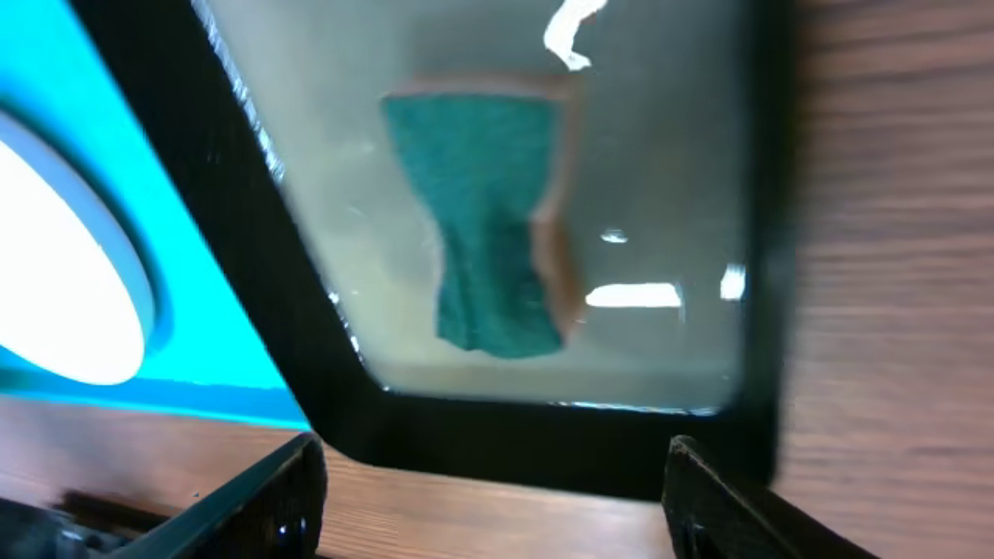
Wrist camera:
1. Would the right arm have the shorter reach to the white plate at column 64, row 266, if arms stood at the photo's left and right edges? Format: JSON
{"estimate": "no"}
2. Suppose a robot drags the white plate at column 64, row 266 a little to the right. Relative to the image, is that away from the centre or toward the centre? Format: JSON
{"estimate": "toward the centre"}
